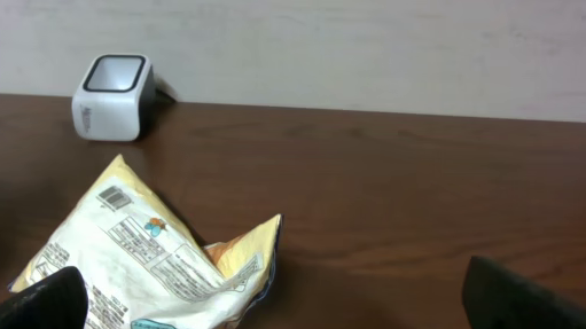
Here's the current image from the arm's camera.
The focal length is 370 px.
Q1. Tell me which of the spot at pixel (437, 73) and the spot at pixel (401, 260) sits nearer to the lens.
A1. Should be the spot at pixel (401, 260).

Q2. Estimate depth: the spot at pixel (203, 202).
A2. That's 38.7 centimeters.

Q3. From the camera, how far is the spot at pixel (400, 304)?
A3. That's 29.5 centimeters.

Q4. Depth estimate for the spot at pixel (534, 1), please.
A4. Roughly 52.4 centimeters from the viewpoint.

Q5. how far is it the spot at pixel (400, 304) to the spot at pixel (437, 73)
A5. 39.8 centimeters or so.

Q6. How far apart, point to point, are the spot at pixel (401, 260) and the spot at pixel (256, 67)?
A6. I get 37.0 centimeters.

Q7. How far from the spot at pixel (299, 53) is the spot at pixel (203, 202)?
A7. That's roughly 29.0 centimeters.

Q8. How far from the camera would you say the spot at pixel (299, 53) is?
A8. About 56.2 centimeters from the camera.

